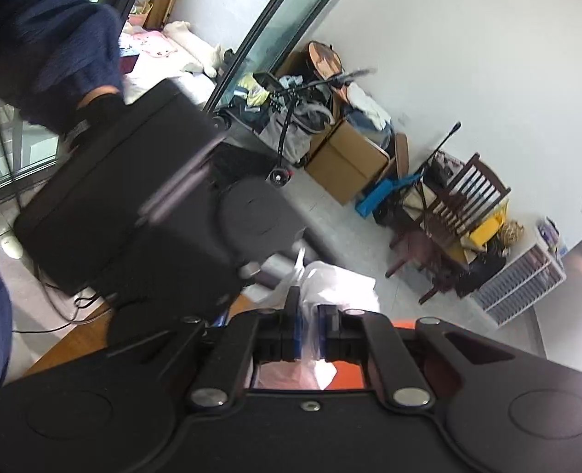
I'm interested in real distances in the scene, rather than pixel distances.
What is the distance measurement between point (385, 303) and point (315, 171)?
106.5 cm

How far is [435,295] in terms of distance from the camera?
247.5cm

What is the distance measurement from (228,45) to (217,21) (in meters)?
0.273

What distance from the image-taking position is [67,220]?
110 mm

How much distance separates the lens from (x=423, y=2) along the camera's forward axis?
2064 millimetres

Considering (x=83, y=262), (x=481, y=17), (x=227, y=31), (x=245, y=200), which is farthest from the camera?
(x=227, y=31)

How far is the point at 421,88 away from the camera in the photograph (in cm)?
240.1

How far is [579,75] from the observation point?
1816 mm

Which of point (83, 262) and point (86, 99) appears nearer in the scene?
point (83, 262)

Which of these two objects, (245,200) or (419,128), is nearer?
(245,200)

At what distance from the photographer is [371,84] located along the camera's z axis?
100.05 inches

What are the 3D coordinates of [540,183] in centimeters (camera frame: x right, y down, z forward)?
(212.7, -42.4, 234.7)

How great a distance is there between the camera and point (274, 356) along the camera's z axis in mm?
99

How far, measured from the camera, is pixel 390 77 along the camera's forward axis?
2456 millimetres

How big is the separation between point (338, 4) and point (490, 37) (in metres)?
1.252

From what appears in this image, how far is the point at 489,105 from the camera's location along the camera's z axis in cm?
225.8

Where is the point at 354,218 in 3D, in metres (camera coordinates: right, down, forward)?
(0.463, -0.134, 2.496)

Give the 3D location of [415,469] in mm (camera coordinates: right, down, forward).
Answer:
(16, 32, 37)

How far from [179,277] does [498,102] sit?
2.877 meters

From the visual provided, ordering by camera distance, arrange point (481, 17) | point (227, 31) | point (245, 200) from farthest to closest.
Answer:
point (227, 31)
point (481, 17)
point (245, 200)

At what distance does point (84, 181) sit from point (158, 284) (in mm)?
56

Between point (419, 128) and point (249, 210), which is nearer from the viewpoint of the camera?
point (249, 210)

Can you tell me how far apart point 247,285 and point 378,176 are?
2501 millimetres
